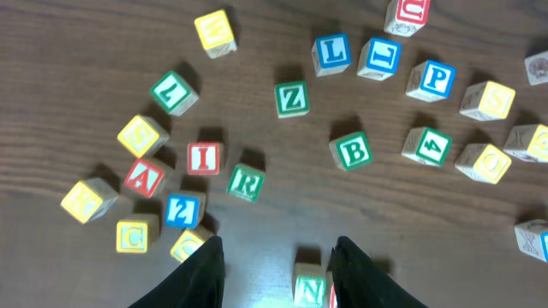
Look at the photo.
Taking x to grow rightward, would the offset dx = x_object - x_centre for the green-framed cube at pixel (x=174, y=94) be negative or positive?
negative
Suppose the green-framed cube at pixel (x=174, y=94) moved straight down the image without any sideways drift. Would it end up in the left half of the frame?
yes
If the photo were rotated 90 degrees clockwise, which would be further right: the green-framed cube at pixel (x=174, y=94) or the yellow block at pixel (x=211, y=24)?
the yellow block
